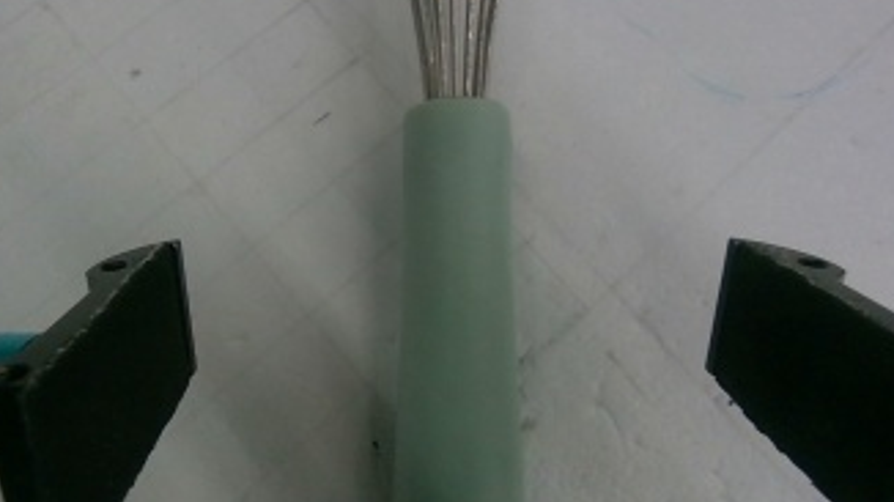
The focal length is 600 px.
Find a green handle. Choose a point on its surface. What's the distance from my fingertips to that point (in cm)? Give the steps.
Where the fingertips would meet: pixel (433, 278), depth: about 11.2 cm
Green handle: pixel (456, 456), depth: about 10.4 cm
Ahead = object depth - fingertip depth = 10.4 - 11.2 = -0.8 cm
Right of the fingertips: about 0.3 cm
Down from the fingertips: about 3.1 cm
Distance = sqrt(ahead^2 + right^2 + down^2) = sqrt((-0.8)^2 + 0.3^2 + 3.1^2) = 3.2 cm
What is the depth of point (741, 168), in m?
0.141
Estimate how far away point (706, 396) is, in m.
0.131
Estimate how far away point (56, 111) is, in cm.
13.4
